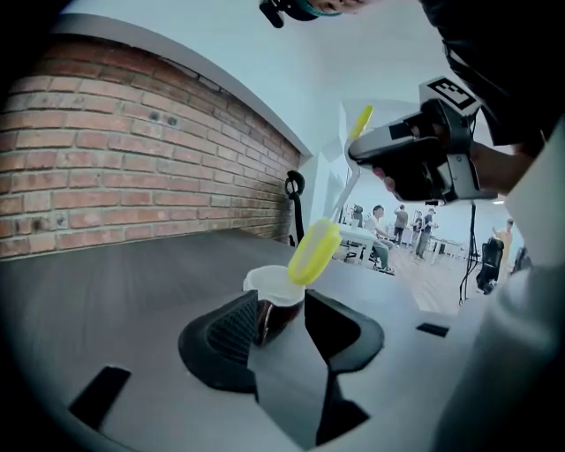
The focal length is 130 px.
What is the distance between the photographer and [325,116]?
102.1 centimetres

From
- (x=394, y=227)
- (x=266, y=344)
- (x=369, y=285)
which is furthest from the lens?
(x=394, y=227)

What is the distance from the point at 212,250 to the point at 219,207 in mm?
278

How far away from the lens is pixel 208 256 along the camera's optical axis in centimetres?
35.7

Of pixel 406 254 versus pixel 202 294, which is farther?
pixel 406 254

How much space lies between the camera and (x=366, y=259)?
107.6 cm

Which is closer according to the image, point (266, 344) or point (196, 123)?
point (266, 344)

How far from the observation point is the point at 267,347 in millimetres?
134

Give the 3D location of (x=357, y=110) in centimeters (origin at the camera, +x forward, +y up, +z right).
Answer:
(111.7, 129.6, 83.6)

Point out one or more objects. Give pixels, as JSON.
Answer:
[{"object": "cup", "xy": [267, 285]}]

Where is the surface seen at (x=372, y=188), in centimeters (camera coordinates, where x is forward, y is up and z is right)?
(439.5, 136.9, 330.7)

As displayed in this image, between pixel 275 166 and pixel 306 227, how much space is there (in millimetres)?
594

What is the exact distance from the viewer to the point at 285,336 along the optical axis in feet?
0.502

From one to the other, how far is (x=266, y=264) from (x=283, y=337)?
23.1 centimetres

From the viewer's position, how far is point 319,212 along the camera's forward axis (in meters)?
1.377

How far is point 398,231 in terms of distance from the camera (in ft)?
12.995

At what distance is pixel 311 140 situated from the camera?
3.388ft

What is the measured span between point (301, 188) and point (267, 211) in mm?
308
